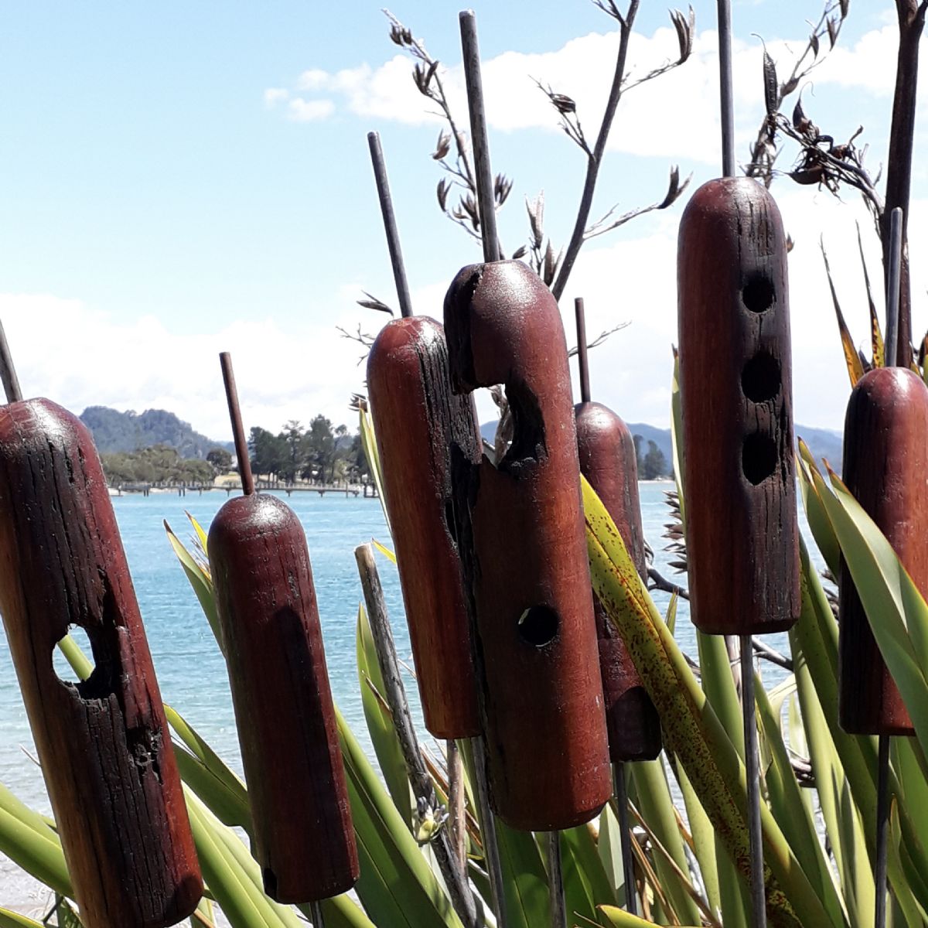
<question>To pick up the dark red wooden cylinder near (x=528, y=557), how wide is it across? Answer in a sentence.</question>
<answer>The dark red wooden cylinder near (x=528, y=557) has a width of 0.10 metres.</answer>
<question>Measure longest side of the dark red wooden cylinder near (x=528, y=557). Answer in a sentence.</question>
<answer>Physically, the dark red wooden cylinder near (x=528, y=557) is about 0.47 metres in length.</answer>
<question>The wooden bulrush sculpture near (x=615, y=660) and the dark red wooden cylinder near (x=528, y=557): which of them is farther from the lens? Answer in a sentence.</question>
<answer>Given the wooden bulrush sculpture near (x=615, y=660) and the dark red wooden cylinder near (x=528, y=557), the farther one from the lens is the wooden bulrush sculpture.</answer>
